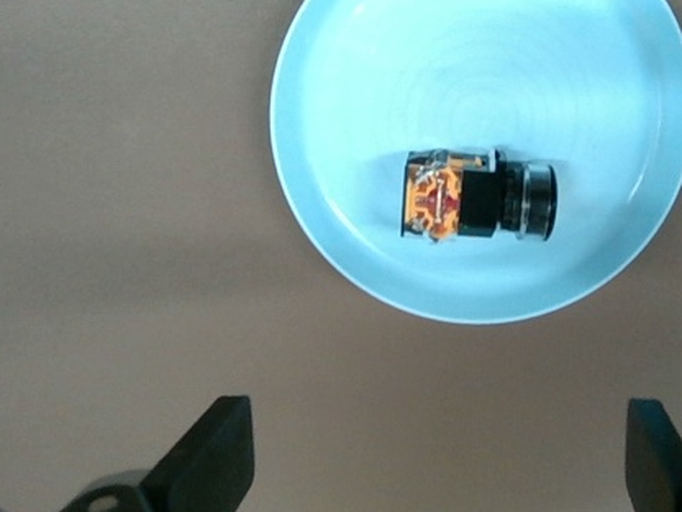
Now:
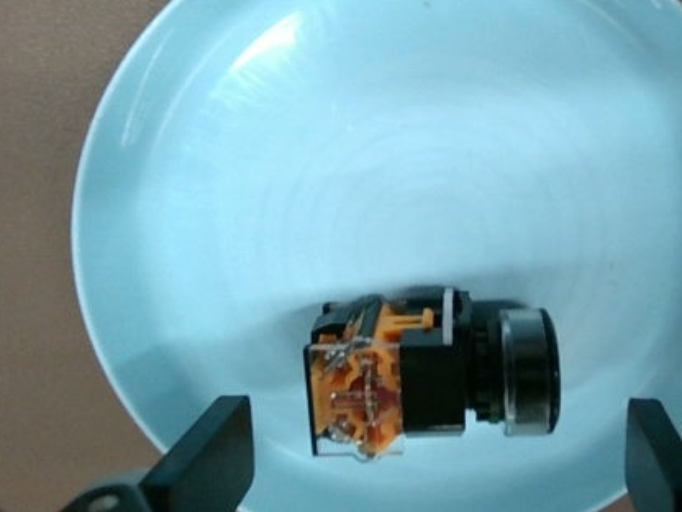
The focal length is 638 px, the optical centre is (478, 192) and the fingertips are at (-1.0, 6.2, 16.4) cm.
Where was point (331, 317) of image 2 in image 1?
[417, 155]
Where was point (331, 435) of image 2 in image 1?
[413, 225]
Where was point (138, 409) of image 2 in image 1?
[294, 199]
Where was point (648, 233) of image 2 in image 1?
[619, 129]
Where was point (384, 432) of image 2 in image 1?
[445, 226]
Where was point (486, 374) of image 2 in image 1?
[512, 197]
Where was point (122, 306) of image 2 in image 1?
[290, 134]
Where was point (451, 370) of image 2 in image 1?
[493, 188]
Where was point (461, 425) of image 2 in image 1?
[492, 230]
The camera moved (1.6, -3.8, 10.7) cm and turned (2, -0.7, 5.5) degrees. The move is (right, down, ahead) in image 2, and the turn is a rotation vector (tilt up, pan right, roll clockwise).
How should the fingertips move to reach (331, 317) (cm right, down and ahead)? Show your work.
Same point in image 1: (417, 155)
Lens distortion: small
Corrected for the turn = (417, 155) rotated by (-2, 0.7, -5.5) degrees = (423, 183)
Disparity in y = 183 − 317 = -134 px
Pixels from centre = 183 − 192 = -9 px
Depth = (focal length × move down − pixels from centre × move ahead) / disparity = (638 × (-3.8) − (-9) × 10.7) / (-134) = (-2424.4 − (-96.3)) / (-134) = -2328.1 / (-134) = 17.4 cm
Right of the camera = (x − centre x) × depth / focal length = (331 − 478) × 17.4 / 638 = -4.0 cm
Down from the camera = (y − centre y) × depth / focal length = (317 − 192) × 17.4 / 638 = 3.4 cm
From the fingertips = (right, down, depth) − fingertips = (-4.0, 3.4, 17.4) − (-1.0, 6.2, 16.4) = (-3.0, -2.8, 1.0) cm
Between the fingers? no
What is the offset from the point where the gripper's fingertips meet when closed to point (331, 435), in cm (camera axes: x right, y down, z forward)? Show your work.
Same point in image 1: (413, 225)
Lens distortion: small
Corrected for the turn = (413, 225) rotated by (-2, 0.7, -5.5) degrees = (425, 253)
Disparity in y = 253 − 435 = -182 px
Pixels from centre = 253 − 192 = 61 px
Depth = (focal length × move down − pixels from centre × move ahead) / disparity = (638 × (-3.8) − 61 × 10.7) / (-182) = (-2424.4 − 652.7) / (-182) = -3077.1 / (-182) = 16.9 cm
Right of the camera = (x − centre x) × depth / focal length = (331 − 478) × 16.9 / 638 = -3.9 cm
Down from the camera = (y − centre y) × depth / focal length = (435 − 192) × 16.9 / 638 = 6.4 cm
From the fingertips = (right, down, depth) − fingertips = (-3.9, 6.4, 16.9) − (-1.0, 6.2, 16.4) = (-2.9, 0.2, 0.5) cm
Between the fingers? maybe
